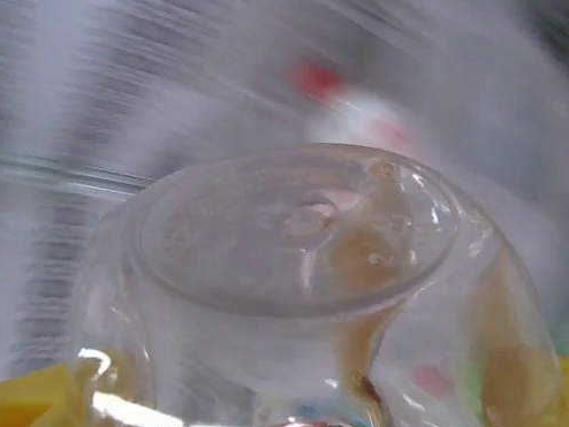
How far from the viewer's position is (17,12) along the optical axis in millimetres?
383

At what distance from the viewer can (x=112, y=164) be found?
2.425ft

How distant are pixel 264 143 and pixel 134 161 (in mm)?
387

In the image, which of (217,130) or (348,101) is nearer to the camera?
(348,101)

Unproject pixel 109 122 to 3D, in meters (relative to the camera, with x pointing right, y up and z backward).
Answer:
(-0.221, 0.116, -0.583)

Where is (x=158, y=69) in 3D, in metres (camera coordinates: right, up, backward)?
(-0.126, 0.144, -0.455)

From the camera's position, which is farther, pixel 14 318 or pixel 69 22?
pixel 14 318

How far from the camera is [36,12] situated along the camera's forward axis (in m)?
0.381

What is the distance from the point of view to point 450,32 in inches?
12.12

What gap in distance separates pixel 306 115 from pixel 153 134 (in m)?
0.286

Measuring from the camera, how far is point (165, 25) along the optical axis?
386 mm

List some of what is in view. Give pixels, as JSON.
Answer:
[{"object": "clear plastic bottle", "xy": [311, 264]}]

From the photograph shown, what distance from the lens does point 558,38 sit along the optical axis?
1.151 ft

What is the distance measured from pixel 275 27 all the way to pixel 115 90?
0.792 feet

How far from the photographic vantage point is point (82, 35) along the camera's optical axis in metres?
0.409

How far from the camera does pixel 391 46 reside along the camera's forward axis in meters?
0.339

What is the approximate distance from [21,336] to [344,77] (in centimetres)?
63.6

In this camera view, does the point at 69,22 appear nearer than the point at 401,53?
No
